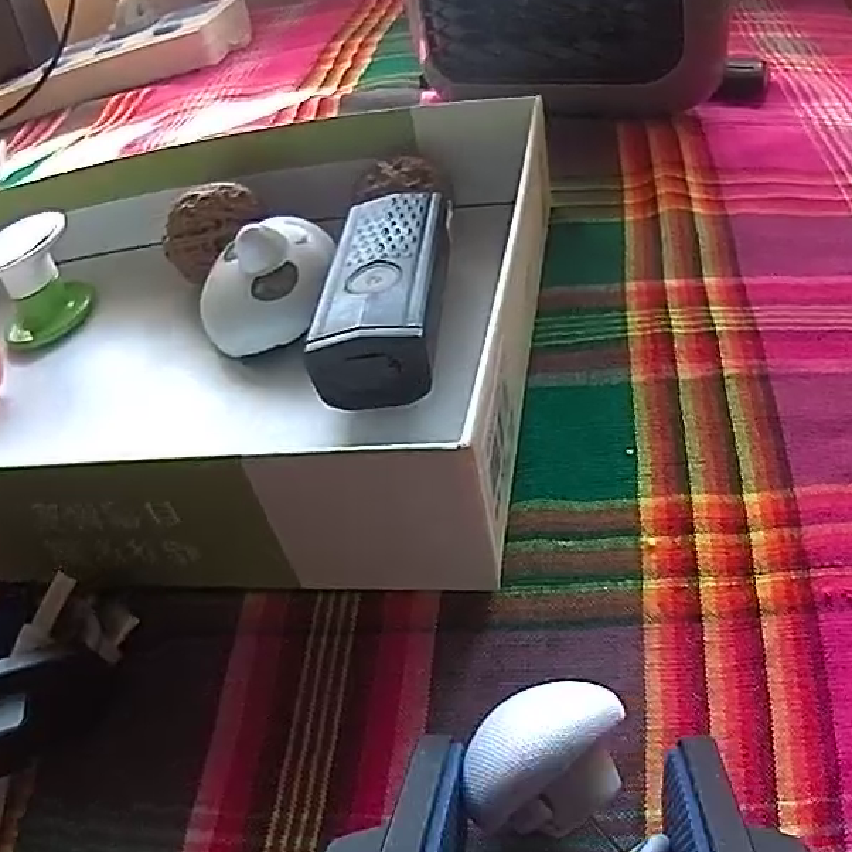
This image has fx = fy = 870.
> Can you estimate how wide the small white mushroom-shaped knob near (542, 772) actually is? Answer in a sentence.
To fit around the small white mushroom-shaped knob near (542, 772), the fingers should spread 0.020 m.
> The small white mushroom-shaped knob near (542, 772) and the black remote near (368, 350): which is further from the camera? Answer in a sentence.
Out of the small white mushroom-shaped knob near (542, 772) and the black remote near (368, 350), the one further from the camera is the black remote.
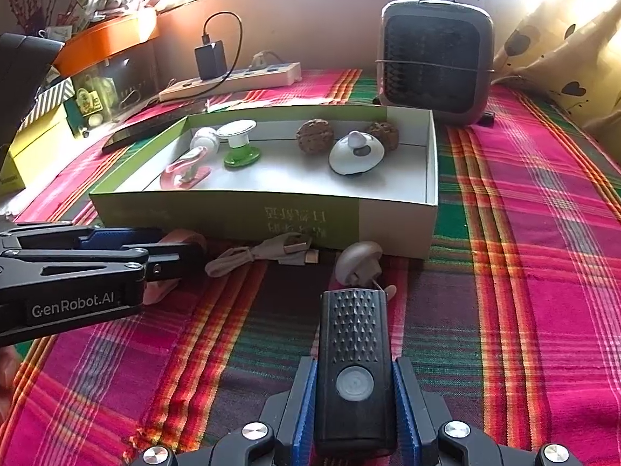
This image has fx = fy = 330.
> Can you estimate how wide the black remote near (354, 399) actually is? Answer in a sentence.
To fit around the black remote near (354, 399), the fingers should spread 0.025 m.
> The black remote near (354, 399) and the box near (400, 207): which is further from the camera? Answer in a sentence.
Out of the black remote near (354, 399) and the box near (400, 207), the one further from the camera is the box.
